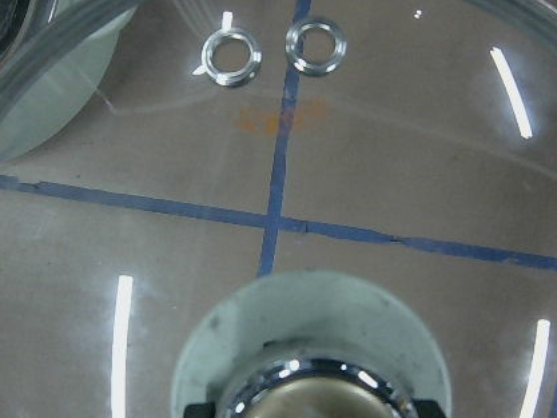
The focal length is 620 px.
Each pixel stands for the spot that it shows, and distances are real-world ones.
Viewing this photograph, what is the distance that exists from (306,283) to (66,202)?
1.071 feet

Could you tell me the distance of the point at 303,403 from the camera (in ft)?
0.42

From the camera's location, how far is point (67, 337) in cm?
42.4

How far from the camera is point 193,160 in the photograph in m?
0.45

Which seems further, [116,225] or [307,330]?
[116,225]

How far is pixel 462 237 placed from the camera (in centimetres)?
45.1

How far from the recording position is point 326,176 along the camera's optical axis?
447mm

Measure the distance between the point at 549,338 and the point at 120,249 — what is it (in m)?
0.32

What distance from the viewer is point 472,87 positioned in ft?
1.39

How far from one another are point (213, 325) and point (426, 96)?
32.1cm

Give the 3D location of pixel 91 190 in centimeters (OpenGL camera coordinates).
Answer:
(-13.6, 1.4, -44.9)

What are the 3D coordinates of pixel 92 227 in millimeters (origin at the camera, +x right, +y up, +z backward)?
(-129, -13, -429)

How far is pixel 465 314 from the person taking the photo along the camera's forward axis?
1.502ft

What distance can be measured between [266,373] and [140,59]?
0.33m

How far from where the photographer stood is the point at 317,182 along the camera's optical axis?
447 millimetres

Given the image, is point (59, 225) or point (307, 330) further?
point (59, 225)

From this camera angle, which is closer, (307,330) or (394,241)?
(307,330)

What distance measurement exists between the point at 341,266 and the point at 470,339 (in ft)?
0.36

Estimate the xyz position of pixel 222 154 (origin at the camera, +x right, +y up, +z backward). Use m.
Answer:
(-0.040, 0.039, -0.444)

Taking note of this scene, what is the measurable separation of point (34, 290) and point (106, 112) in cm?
13.4

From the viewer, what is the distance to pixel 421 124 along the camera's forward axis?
439 mm
